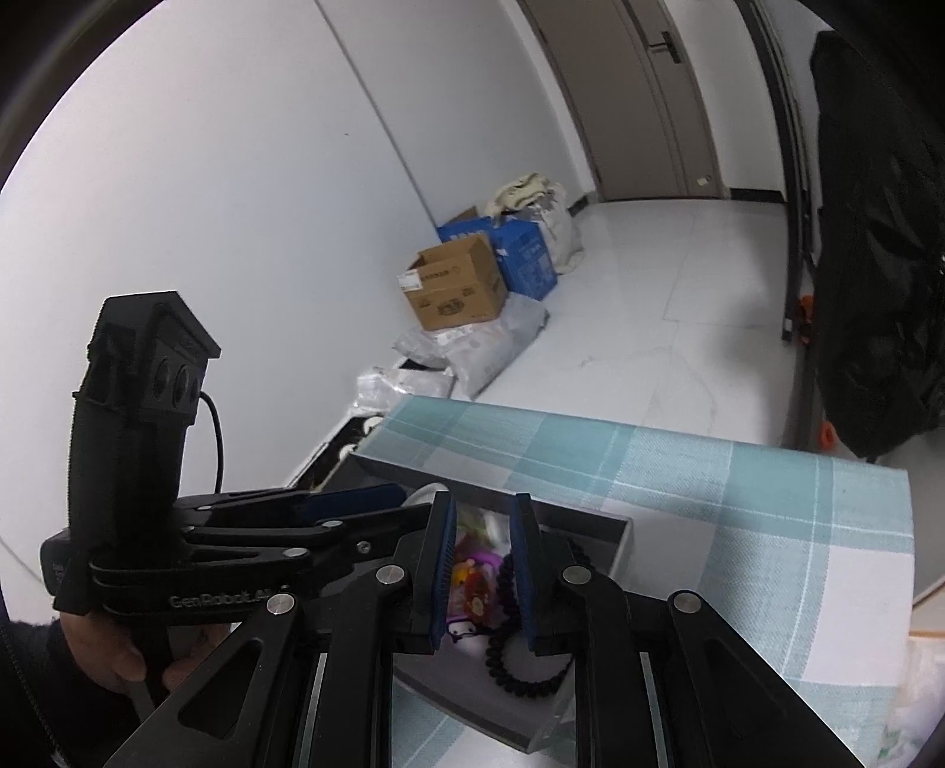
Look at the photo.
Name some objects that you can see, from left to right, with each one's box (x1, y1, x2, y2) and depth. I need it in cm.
1. gray tray: [323, 454, 632, 752], 15.0 cm
2. clear plastic bag: [352, 367, 455, 415], 103.0 cm
3. clear plastic bag: [394, 293, 548, 399], 100.0 cm
4. brown cardboard box: [398, 233, 507, 331], 99.9 cm
5. blue cardboard box: [438, 217, 557, 300], 114.4 cm
6. colorful small toy: [448, 550, 502, 627], 15.7 cm
7. black beaded bracelet: [485, 541, 591, 699], 16.1 cm

